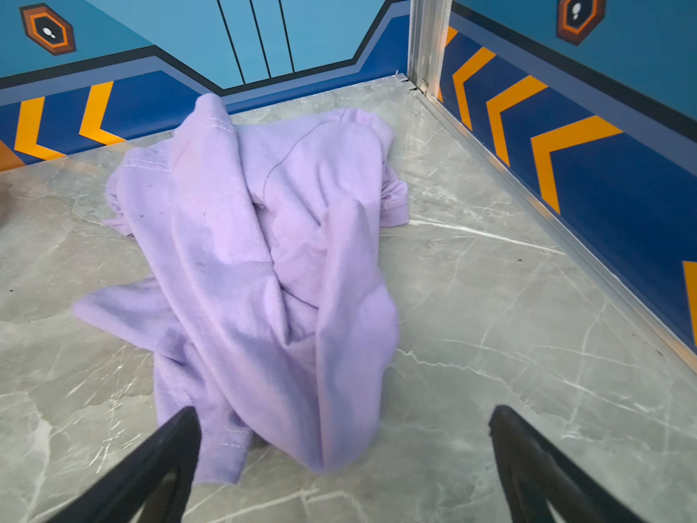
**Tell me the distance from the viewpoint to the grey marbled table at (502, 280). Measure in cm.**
21.9 centimeters.

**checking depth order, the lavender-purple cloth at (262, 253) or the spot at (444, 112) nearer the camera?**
The lavender-purple cloth at (262, 253).

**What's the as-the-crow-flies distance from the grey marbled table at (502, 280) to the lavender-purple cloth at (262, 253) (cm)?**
17.4 centimeters.

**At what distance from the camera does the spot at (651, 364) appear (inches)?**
7.1 inches.

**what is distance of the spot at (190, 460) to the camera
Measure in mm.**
90 millimeters.

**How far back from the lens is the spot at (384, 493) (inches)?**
6.1 inches.

